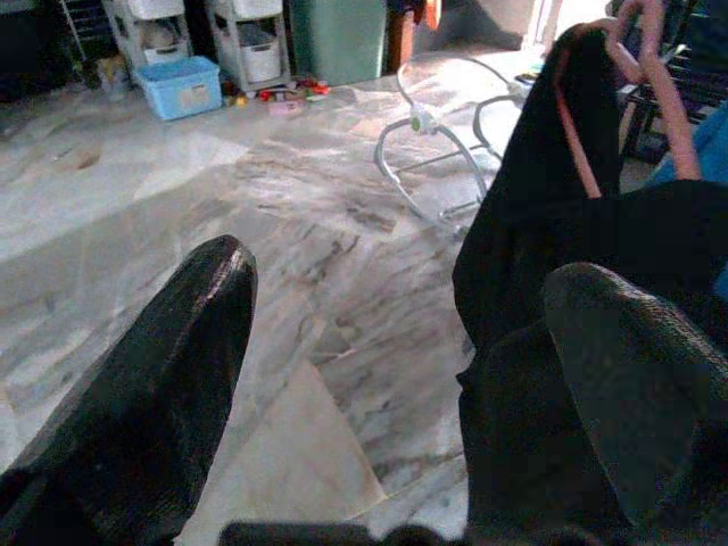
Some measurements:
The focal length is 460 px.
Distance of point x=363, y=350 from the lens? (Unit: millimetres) Roughly 1000mm
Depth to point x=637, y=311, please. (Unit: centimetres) Roughly 7.4cm
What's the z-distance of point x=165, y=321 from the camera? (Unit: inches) Roughly 2.7in
